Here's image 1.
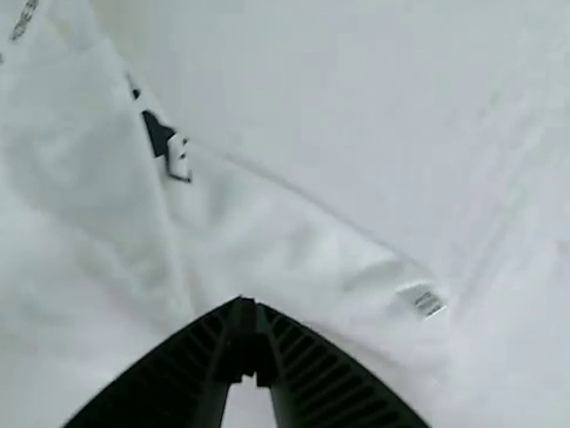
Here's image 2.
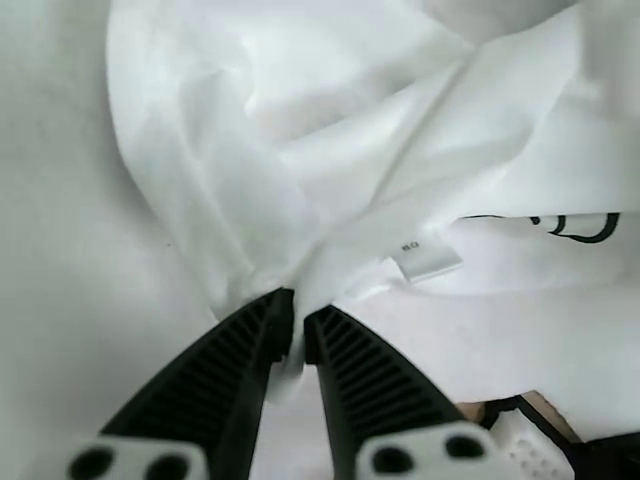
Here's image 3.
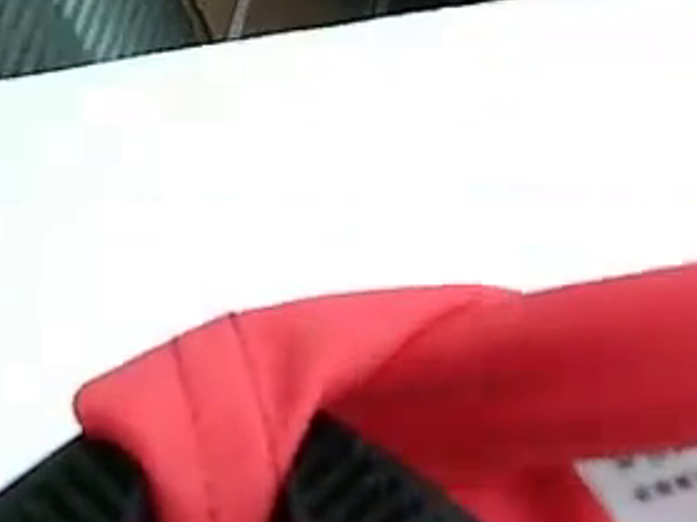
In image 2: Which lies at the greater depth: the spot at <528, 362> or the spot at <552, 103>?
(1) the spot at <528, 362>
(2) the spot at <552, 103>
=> (1)
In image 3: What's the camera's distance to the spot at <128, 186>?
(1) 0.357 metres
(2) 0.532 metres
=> (2)
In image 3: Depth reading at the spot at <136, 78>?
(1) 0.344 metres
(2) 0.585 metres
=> (2)
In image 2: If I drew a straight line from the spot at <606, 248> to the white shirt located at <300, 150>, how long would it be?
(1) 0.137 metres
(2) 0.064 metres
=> (1)
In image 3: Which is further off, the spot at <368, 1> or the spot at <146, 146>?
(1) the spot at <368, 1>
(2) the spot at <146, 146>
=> (1)
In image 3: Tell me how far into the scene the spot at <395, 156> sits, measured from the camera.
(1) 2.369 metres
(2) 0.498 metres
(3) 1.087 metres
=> (2)
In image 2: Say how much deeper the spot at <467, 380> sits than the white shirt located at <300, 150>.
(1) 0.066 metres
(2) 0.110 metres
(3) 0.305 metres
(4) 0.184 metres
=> (1)
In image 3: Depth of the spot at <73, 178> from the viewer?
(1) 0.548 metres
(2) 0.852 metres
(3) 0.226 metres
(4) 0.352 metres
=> (1)
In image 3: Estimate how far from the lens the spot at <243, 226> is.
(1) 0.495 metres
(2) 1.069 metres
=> (1)
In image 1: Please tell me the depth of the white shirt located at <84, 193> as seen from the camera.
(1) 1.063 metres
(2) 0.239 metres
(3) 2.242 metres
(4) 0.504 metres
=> (2)
